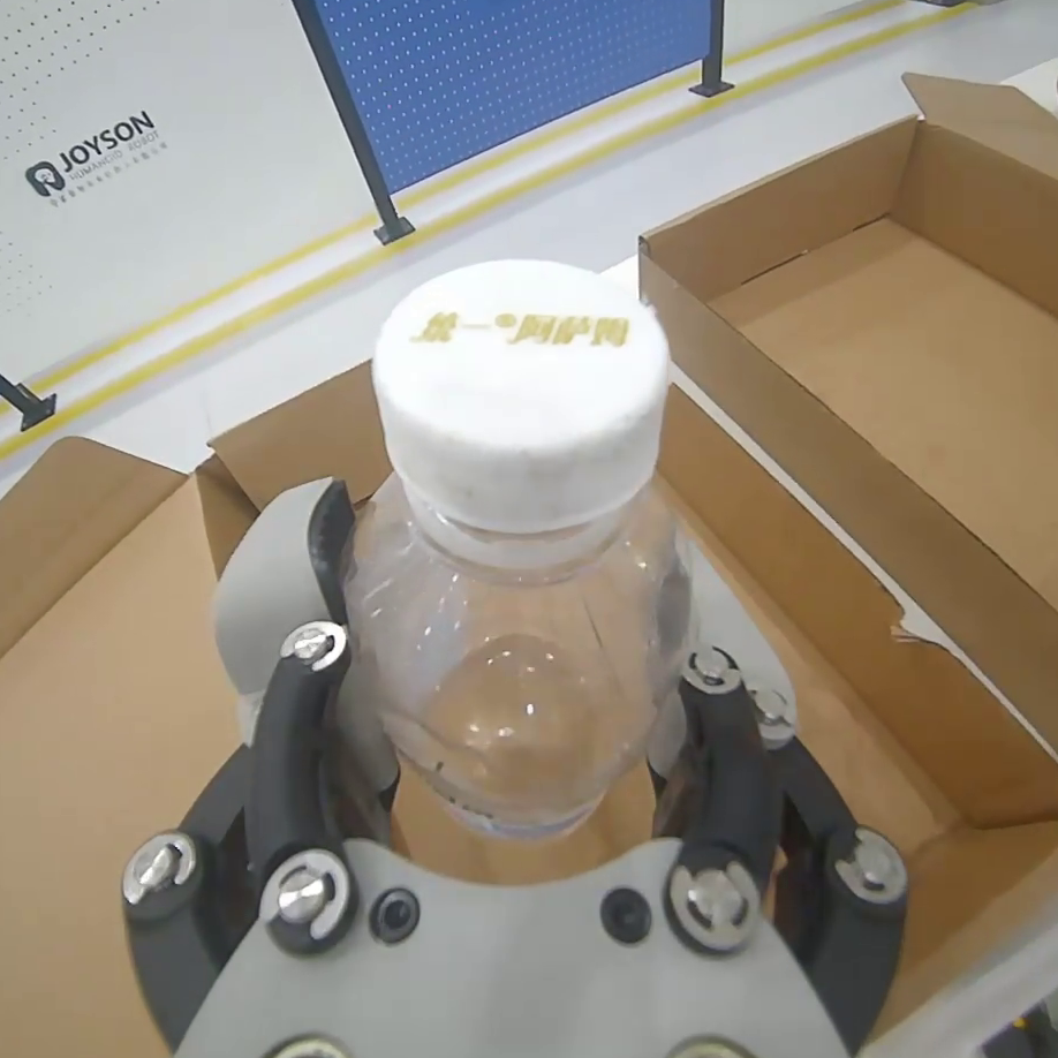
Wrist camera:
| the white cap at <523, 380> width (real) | 3 cm. |
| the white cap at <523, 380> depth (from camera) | 7 cm. |
